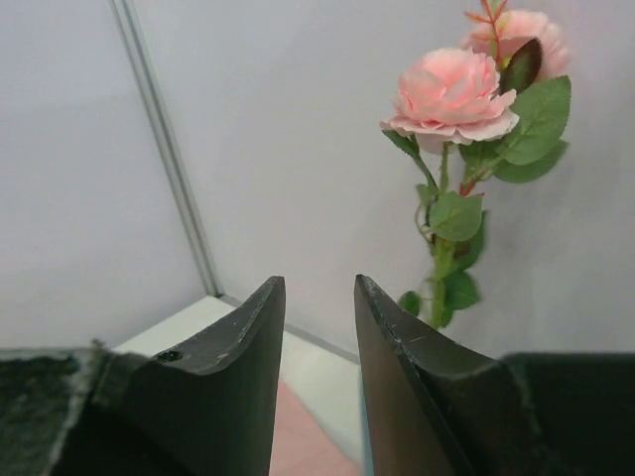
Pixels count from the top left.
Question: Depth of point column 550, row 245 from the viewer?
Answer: 14.2 in

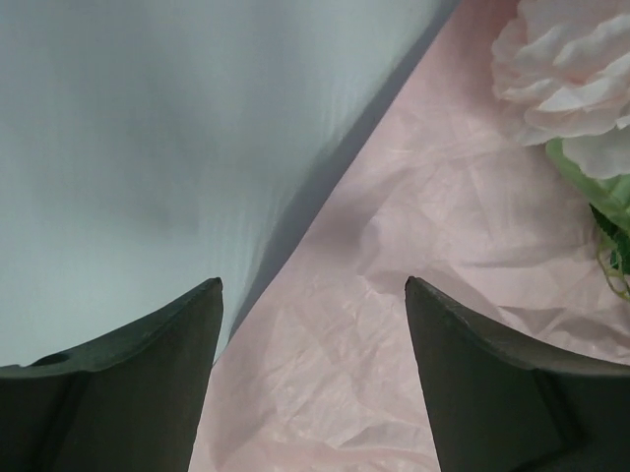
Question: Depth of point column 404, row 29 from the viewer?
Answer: 5.4 in

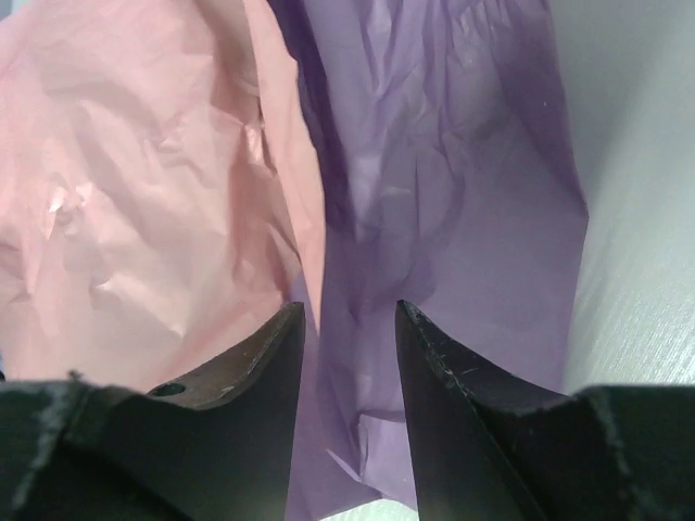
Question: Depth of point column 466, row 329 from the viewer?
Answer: 7.6 in

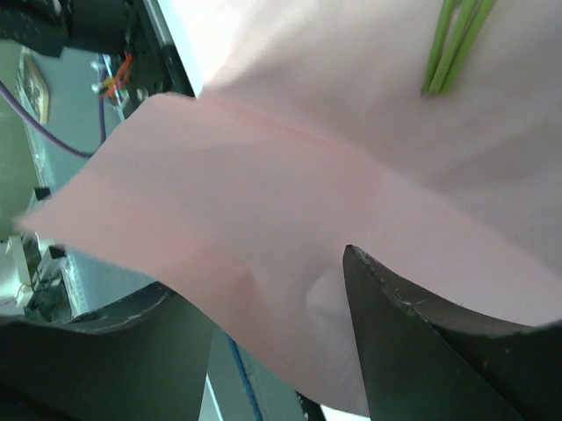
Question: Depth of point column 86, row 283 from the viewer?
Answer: 24.1 in

